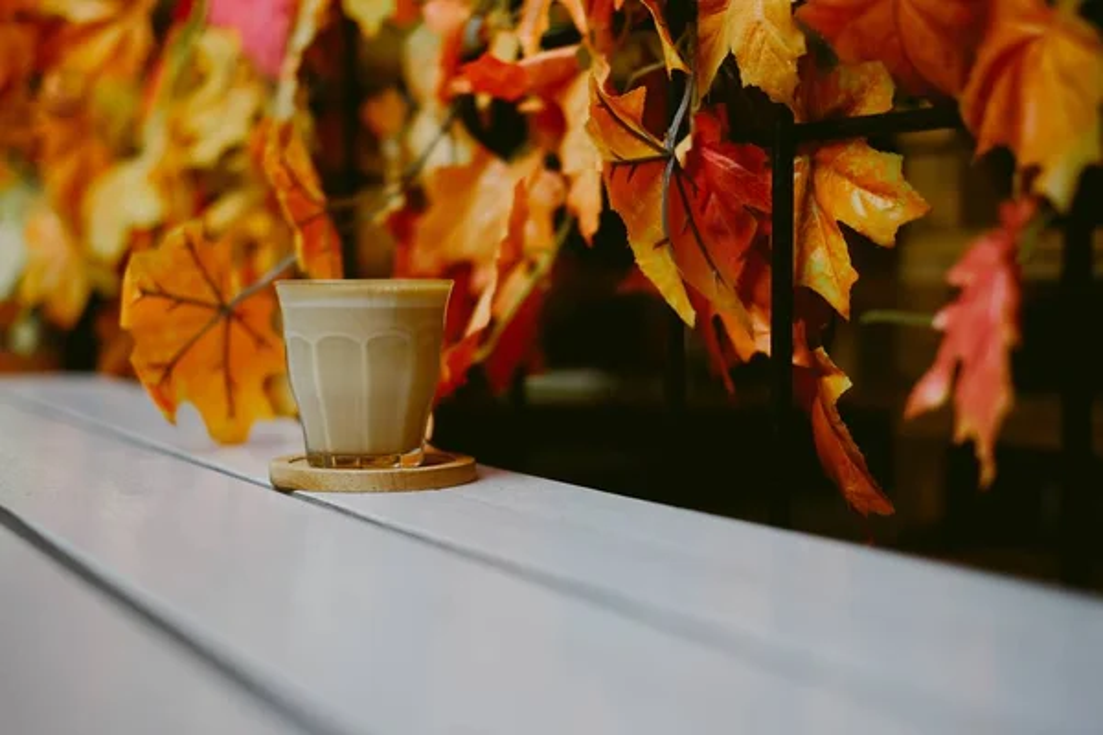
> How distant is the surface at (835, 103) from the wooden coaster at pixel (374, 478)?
Approx. 30.1 cm.
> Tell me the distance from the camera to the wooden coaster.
Approx. 97.5 cm.
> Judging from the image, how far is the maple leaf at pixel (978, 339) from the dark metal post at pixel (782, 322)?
Approx. 15.6 cm.
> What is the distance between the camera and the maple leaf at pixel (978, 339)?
Approx. 81.4 cm.
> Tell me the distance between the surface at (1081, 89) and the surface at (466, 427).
Approx. 60.5 cm.
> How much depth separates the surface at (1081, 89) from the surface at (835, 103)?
Approx. 16.7 cm.
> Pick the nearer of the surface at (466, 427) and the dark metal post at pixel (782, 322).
The dark metal post at pixel (782, 322).
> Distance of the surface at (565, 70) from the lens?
Approx. 105.6 cm.
